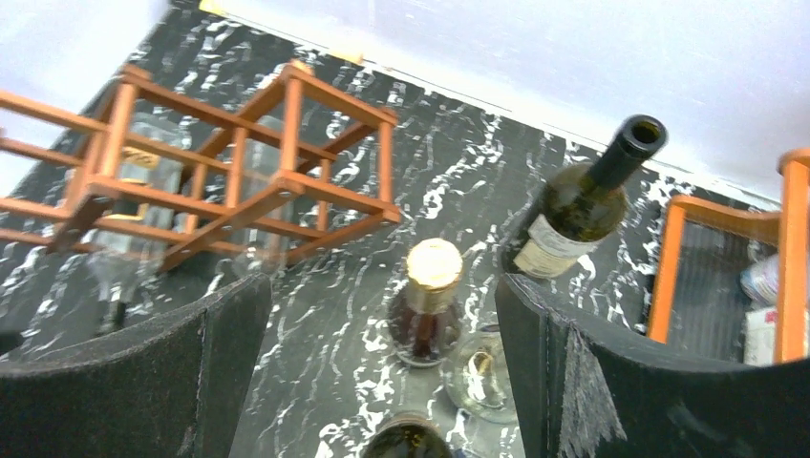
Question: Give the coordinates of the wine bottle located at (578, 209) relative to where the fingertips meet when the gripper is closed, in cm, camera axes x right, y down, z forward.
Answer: [15.6, -3.8, 20.5]

